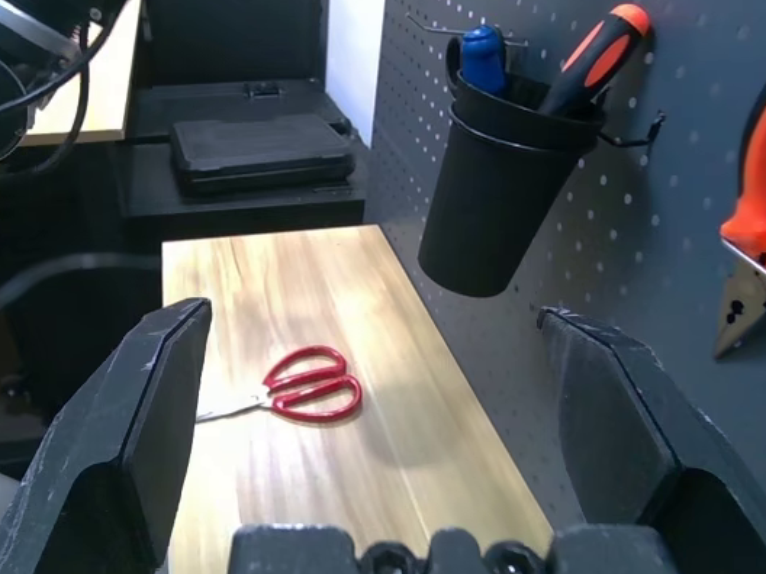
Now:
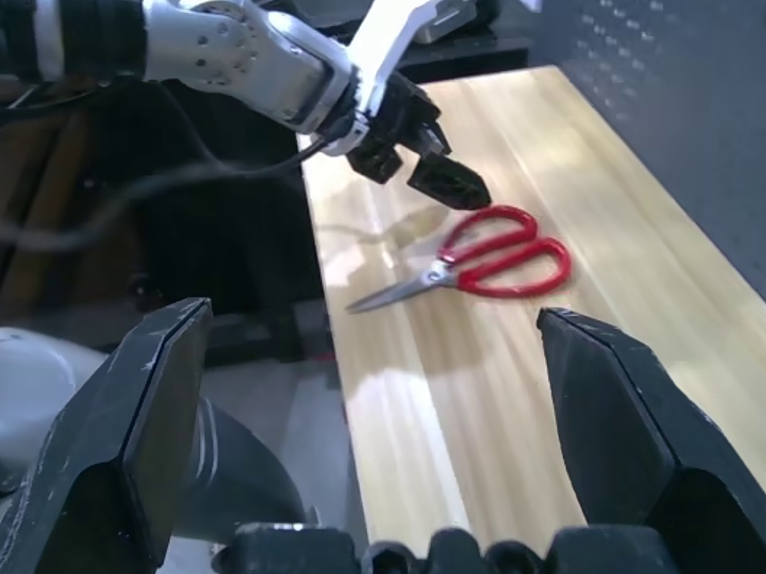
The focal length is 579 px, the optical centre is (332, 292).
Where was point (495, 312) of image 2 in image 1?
[298, 434]
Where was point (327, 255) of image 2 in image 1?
hidden
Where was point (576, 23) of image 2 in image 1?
[388, 196]
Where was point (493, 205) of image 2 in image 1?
[312, 344]
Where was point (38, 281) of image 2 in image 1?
out of view
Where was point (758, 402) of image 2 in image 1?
[474, 497]
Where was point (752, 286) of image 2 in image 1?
[487, 409]
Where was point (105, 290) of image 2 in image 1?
out of view
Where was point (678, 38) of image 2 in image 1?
hidden
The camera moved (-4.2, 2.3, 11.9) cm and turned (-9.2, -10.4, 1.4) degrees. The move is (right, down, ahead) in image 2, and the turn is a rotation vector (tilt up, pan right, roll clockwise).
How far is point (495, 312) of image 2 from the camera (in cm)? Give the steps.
Match in image 1: (298, 434)
Lens distortion: small
Without the rotation = (298, 434) rotated by (9.2, 10.4, -1.4) degrees = (406, 338)
Shift in x = 406 - 495 = -89 px
Pixels from centre = 406 - 332 = 74 px
Depth = (focal length * move right - pixels from centre * move ahead) / shift = (579 * (-4.2) - 74 * 11.9) / (-89) = (-2431.8 - 880.6) / (-89) = -3312.4 / (-89) = 37.2 cm
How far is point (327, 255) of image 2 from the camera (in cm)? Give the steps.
Match in image 1: hidden, so can't triangulate
Depth by eye ≈ 41.7 cm
